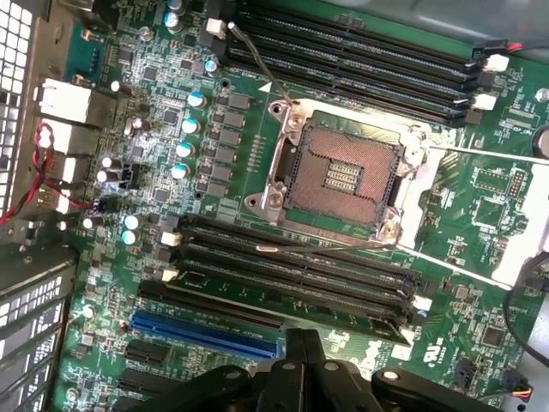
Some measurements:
In this image, the depth of the point at <26, 185> is roughly 0.174 m.
Along the camera's viewing axis, the motherboard at <257, 154> is 0.199 m out.
Between the point at <209, 44> and the motherboard at <257, 154>, the distance is 0.066 m.
A string stretched from the point at <187, 316> to the point at <361, 106> would measure 0.167 m.
Judging by eye, the point at <187, 316> is 0.214 m from the camera.
The depth of the point at <207, 73> is 0.193 m.
The range from the camera to the point at <327, 263> is 0.207 m.
The point at <209, 44> has a depth from the camera of 0.186 m.
